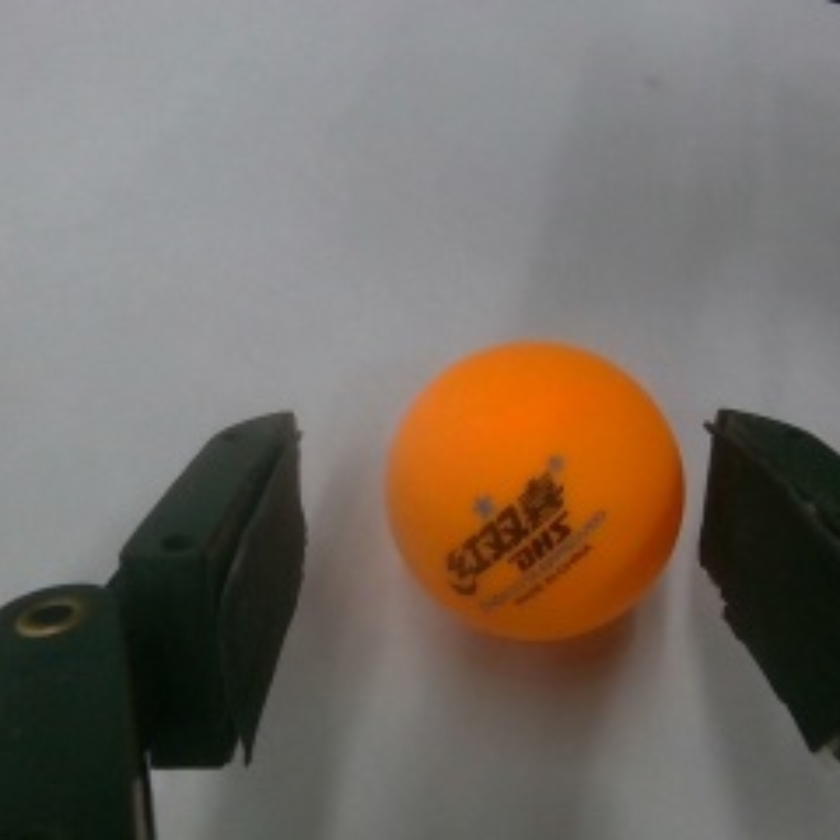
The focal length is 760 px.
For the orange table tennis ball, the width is 3.7cm.
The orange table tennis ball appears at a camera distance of 8.6cm.
